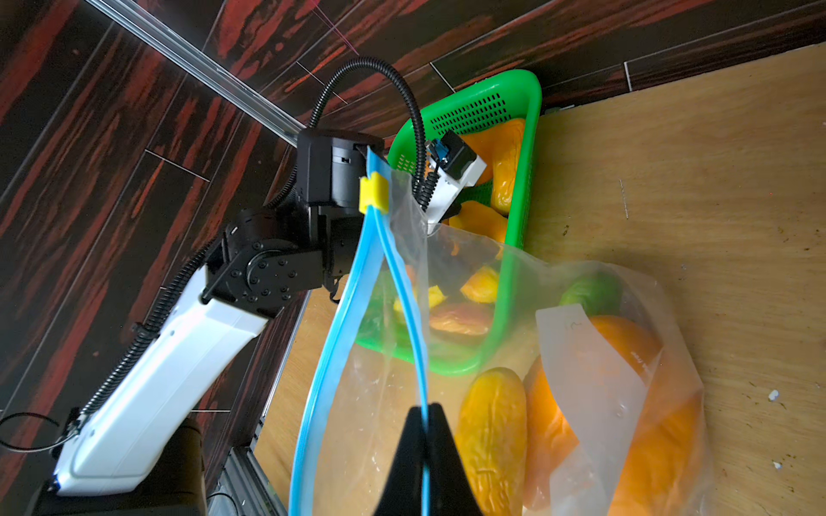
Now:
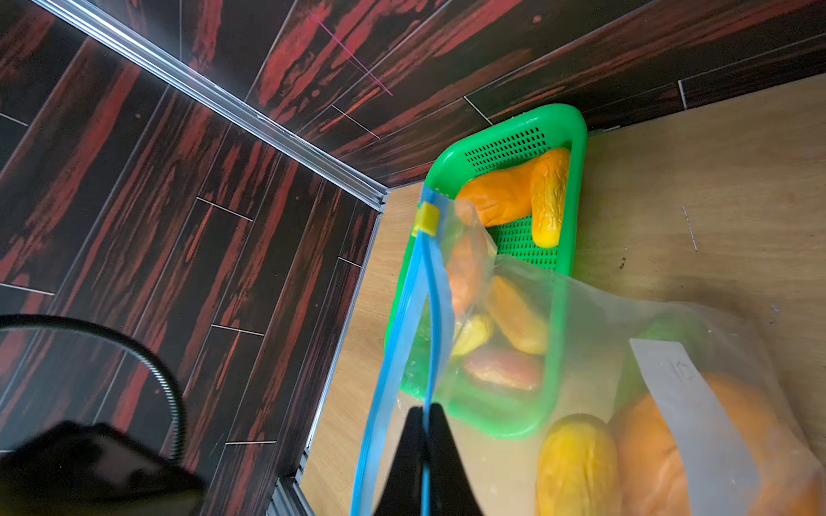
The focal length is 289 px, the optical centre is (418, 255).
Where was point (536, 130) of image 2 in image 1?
[497, 97]
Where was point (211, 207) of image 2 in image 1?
[161, 161]
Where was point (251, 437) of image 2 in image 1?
[202, 406]
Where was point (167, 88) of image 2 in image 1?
[111, 25]
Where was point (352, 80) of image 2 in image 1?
[317, 34]
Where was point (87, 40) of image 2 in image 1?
out of view
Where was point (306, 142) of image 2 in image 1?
[270, 103]
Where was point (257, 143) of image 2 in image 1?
[216, 99]
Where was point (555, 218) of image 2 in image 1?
[509, 187]
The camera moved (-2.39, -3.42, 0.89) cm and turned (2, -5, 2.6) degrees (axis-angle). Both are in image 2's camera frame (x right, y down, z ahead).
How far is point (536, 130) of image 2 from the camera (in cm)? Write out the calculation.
Match in image 1: (497, 97)
Lens distortion: small, but non-square pixels can throw off triangulation
Estimated depth ≈ 39.7 cm
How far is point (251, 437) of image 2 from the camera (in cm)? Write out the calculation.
Match in image 1: (202, 406)
Lens distortion: small, but non-square pixels can throw off triangulation
Estimated depth ≈ 68.8 cm
